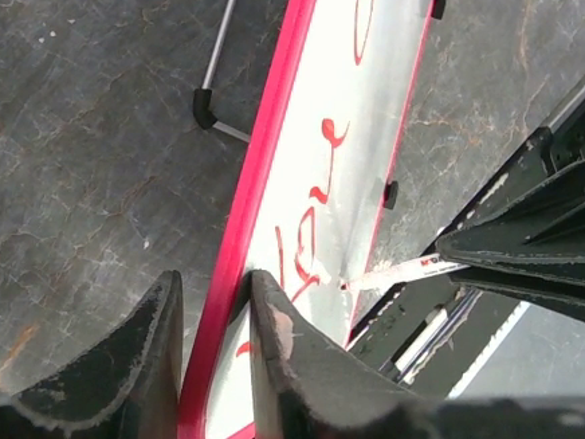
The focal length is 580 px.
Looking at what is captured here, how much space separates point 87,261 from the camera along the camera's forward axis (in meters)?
0.326

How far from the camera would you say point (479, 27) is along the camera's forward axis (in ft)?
1.705

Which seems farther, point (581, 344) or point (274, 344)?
point (581, 344)

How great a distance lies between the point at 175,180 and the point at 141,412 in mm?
293

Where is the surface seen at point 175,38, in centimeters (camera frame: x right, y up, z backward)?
(-7.3, 11.1, -34.8)

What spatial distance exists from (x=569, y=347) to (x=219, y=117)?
473mm

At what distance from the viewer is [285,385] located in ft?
0.260

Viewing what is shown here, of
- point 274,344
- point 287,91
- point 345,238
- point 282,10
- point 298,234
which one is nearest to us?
point 274,344

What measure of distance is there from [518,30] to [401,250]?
9.47 inches

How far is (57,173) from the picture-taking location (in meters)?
0.311

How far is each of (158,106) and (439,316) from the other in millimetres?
306

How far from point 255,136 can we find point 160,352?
62mm

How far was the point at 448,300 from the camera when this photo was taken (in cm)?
52.2

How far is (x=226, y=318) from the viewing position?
0.428 ft

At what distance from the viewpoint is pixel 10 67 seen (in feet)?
0.957

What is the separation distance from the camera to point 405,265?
29.8cm

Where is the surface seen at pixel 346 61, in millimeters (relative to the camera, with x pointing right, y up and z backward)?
(18, 53, -197)

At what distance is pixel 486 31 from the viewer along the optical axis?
0.525m

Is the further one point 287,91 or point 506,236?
point 506,236

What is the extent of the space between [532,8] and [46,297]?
0.499 metres

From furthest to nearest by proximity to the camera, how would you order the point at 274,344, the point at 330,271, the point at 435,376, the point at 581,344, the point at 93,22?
the point at 581,344, the point at 435,376, the point at 93,22, the point at 330,271, the point at 274,344

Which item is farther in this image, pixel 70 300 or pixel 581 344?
pixel 581 344

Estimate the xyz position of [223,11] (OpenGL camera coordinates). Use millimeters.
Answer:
(-45, 133, -367)
